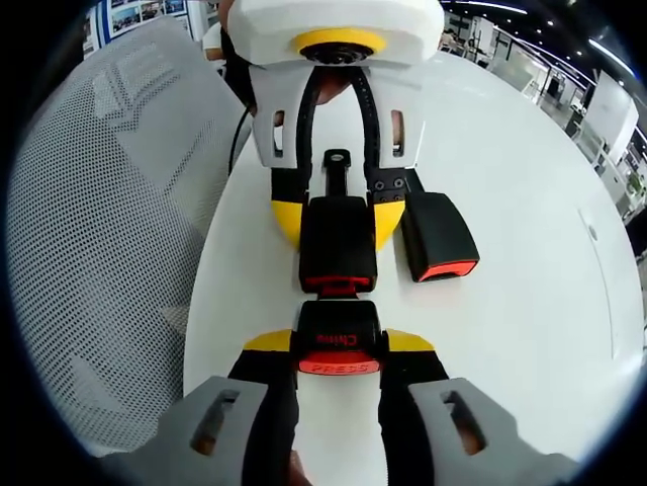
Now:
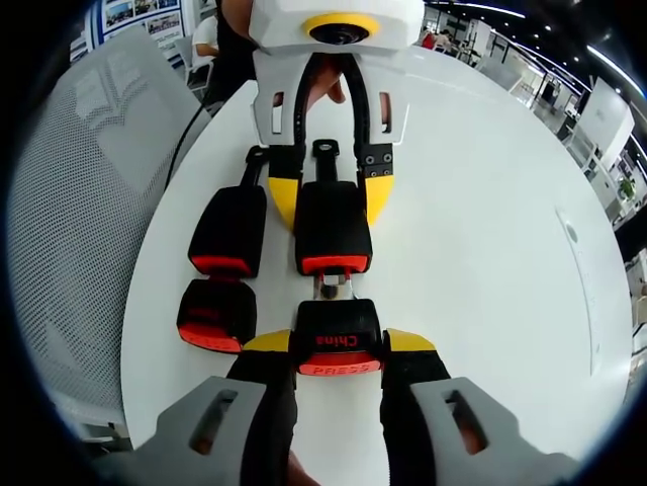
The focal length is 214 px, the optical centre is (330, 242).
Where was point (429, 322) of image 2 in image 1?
[505, 316]
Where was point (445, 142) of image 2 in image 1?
[488, 152]
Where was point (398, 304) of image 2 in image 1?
[485, 303]
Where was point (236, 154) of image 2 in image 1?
hidden
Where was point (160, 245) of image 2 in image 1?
[230, 260]
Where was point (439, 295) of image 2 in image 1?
[509, 292]
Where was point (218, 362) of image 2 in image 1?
[335, 385]
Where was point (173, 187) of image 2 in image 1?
[231, 193]
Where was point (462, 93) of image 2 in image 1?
[487, 100]
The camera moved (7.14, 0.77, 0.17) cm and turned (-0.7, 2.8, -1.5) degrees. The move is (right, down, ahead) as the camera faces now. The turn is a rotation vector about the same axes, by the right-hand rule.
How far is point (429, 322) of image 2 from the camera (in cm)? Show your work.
Same point in image 1: (505, 316)
Lens distortion: too large to triangulate
Depth: about 13.6 cm
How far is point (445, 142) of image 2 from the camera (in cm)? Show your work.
Same point in image 1: (488, 152)
Lens distortion: too large to triangulate
Depth: about 24.9 cm
